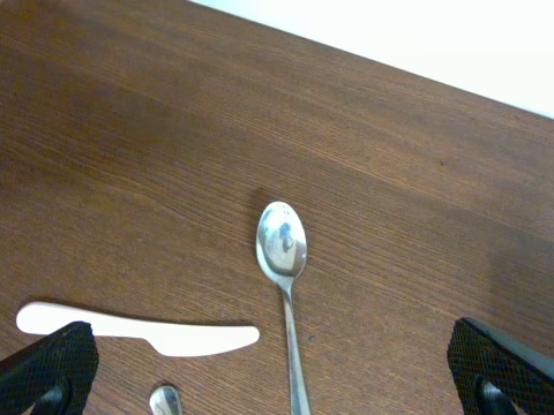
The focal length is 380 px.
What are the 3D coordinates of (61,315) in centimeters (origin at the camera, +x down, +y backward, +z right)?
(8.0, -27.6, -16.0)

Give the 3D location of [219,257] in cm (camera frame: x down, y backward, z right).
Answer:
(4.1, -30.7, -4.7)

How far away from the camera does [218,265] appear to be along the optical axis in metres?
0.304

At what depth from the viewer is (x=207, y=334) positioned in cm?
27.9

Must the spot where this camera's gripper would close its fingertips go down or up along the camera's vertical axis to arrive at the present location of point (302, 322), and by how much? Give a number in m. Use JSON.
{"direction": "down", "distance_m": 0.054}

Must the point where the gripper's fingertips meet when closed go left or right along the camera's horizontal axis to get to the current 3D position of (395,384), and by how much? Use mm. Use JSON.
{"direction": "right", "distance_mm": 88}

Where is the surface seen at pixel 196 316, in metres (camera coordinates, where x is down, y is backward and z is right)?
(0.083, -0.286, -0.061)

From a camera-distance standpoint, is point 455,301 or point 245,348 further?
point 455,301

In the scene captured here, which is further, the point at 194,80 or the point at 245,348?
the point at 194,80

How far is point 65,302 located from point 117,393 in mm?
80

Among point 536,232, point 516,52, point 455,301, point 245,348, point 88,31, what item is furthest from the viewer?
point 88,31

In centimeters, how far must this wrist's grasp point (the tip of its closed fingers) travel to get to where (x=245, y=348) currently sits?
19.7

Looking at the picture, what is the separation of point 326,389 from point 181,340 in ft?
0.363

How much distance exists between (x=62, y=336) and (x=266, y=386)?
0.702 feet

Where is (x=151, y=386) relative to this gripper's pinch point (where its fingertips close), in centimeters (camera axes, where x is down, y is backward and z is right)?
(9.3, -16.7, -8.7)

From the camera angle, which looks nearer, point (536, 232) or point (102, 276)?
point (102, 276)

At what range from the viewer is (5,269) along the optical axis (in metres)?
0.293

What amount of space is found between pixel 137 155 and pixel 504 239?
0.339 meters

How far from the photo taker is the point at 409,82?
1.327 feet

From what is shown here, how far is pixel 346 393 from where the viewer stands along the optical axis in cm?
26.8

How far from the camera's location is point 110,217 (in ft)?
1.042

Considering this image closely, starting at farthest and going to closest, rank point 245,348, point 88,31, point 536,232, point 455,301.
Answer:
point 88,31 > point 536,232 > point 455,301 > point 245,348

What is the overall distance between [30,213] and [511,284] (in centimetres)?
41.0

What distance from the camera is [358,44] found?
0.411 metres

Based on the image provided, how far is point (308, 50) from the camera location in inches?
16.49

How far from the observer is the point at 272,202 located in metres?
0.331

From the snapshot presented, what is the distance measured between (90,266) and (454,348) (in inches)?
11.07
